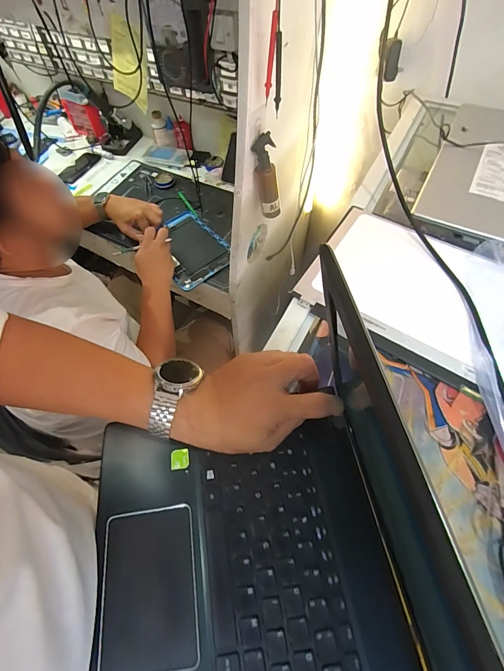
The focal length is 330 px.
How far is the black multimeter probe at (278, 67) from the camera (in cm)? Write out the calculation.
Opposite edges: (279, 27), (277, 117)
True size ~ 13.3 cm
Size in pixels = sqrt((279 - 277)**2 + (117 - 27)**2) = 90 px
Distance = focal length * true size / size in pixels = 330 * 13.3 / 90 = 48.8 cm
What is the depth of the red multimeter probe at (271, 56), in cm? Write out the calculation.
Opposite edges: (275, 9), (266, 102)
True size ~ 13.2 cm
Size in pixels = sqrt((275 - 266)**2 + (102 - 9)**2) = 93 px
Distance = focal length * true size / size in pixels = 330 * 13.2 / 93 = 46.8 cm
